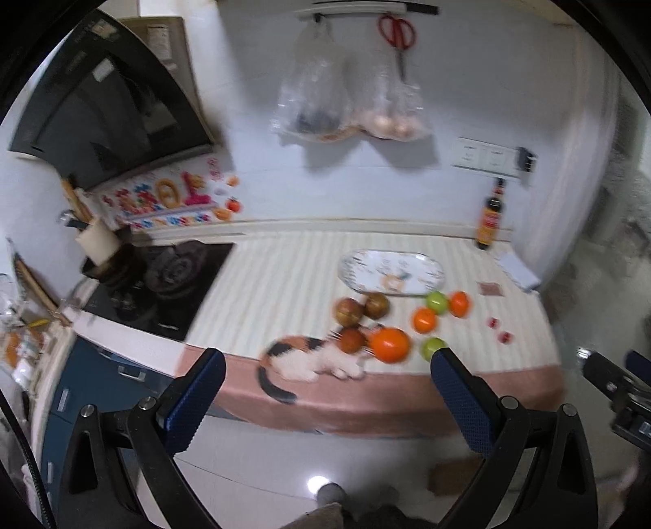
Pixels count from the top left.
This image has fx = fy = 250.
Held at the same distance in front of a wrist camera, which would block more of the view, the large orange at [389, 344] or the plate at [365, 270]?

the plate

If the robot must push one through a tight opening, which is the riskier choice, the large orange at [389, 344] or the plate at [365, 270]?

the plate

